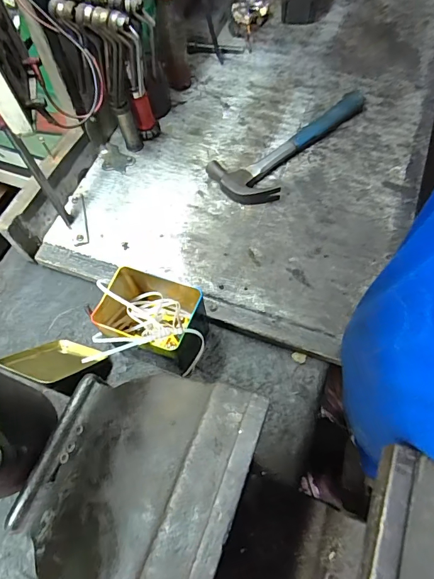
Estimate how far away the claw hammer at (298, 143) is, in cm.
72.5
